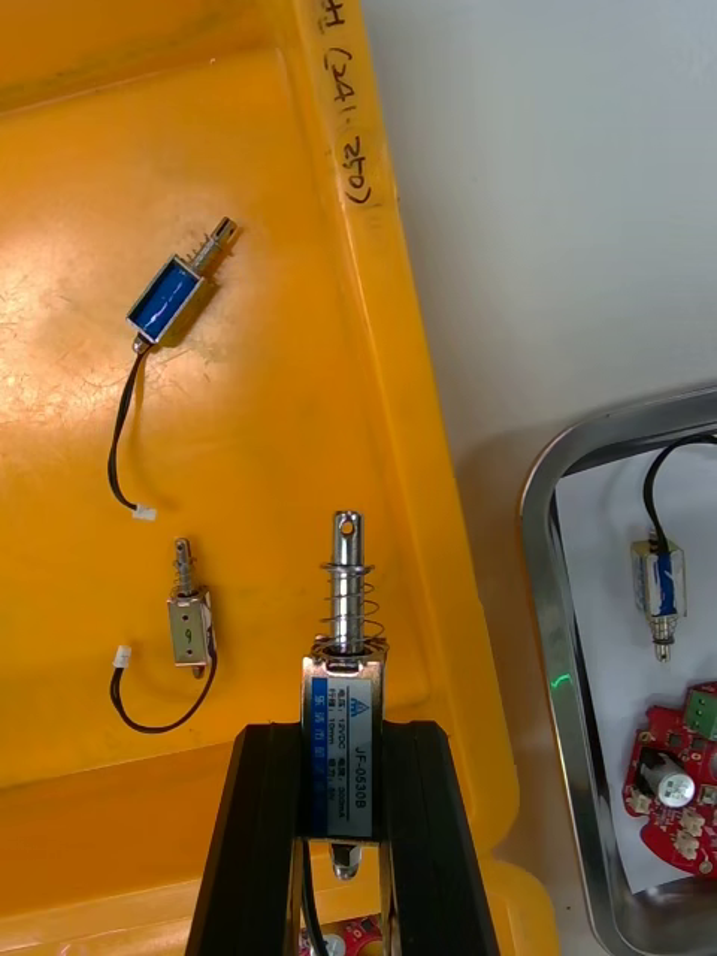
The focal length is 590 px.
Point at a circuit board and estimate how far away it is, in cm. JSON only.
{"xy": [690, 838], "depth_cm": 25.8}
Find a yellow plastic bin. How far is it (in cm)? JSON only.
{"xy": [312, 366], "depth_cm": 23.0}
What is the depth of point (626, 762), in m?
0.264
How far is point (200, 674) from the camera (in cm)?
25.1
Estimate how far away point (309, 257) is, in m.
0.221
